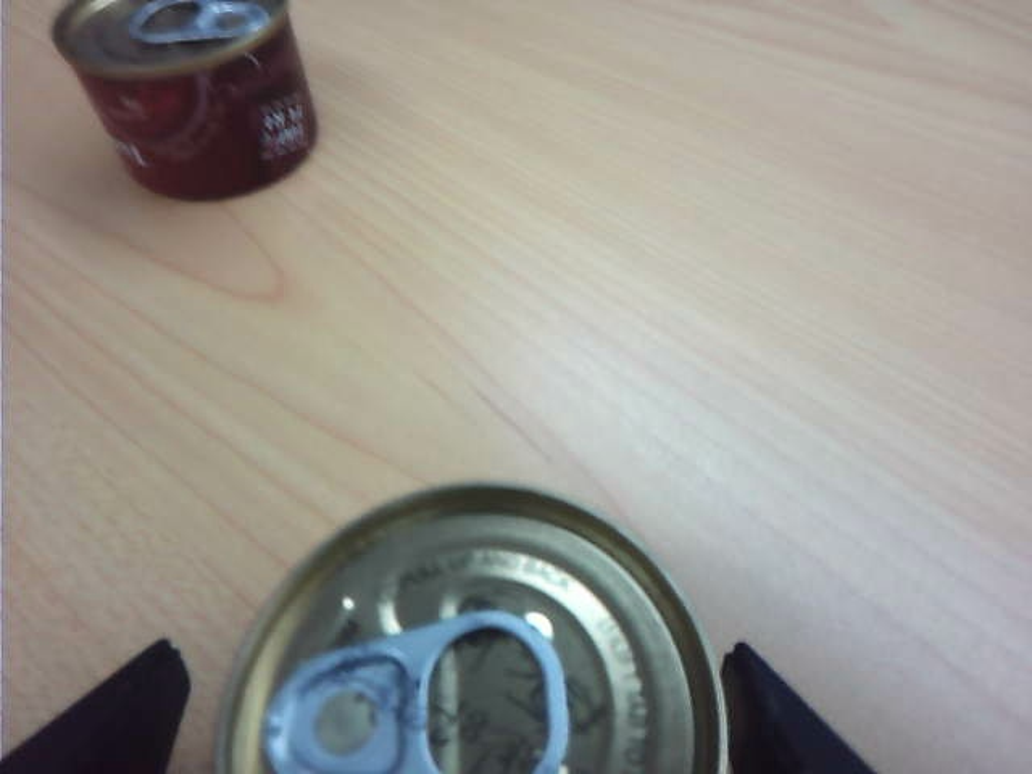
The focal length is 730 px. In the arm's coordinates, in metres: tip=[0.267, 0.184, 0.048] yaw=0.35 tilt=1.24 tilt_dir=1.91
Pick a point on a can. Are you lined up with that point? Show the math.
Can: at (195, 84)
Where the gripper would land if lowered vertically: (456, 670)
Error right in the picture ≈ -0.069 m
Error up in the picture ≈ 0.128 m
Picture right, in the arm's axes = (cos(yaw), sin(yaw)) = (cos(0.35), sin(0.35)) = (0.939, 0.343)
Picture up, in the arm's axes = (-sin(yaw), cos(yaw)) = (-0.343, 0.939)
Move = error right × picture right + error up × picture up = -0.069 × (0.939, 0.343) + 0.128 × (-0.343, 0.939) = (-0.109, 0.097) m
Target = tip + move = (0.267, 0.184) + (-0.109, 0.097) = (0.158, 0.281) m
Length of the move = √((-0.109)² + 0.097²) = 0.146 m
Lined up (within 0.02 m)? 0.146 ≥ 0.02, so no
